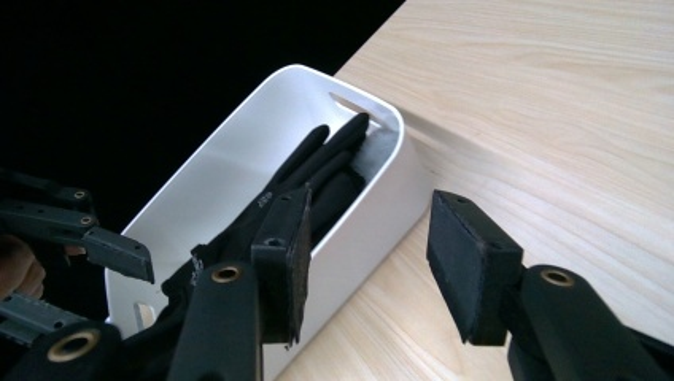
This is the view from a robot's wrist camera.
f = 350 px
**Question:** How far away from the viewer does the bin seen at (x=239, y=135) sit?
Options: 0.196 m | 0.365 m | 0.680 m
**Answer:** 0.365 m

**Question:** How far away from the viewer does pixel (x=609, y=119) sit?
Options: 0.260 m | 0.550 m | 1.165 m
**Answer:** 0.260 m

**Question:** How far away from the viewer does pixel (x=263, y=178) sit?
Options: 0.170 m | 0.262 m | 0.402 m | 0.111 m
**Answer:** 0.402 m

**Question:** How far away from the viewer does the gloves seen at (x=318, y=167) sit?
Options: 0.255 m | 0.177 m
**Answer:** 0.255 m

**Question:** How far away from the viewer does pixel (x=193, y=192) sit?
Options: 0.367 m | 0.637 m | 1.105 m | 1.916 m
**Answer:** 0.367 m

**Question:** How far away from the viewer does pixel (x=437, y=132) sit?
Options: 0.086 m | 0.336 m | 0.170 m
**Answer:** 0.336 m

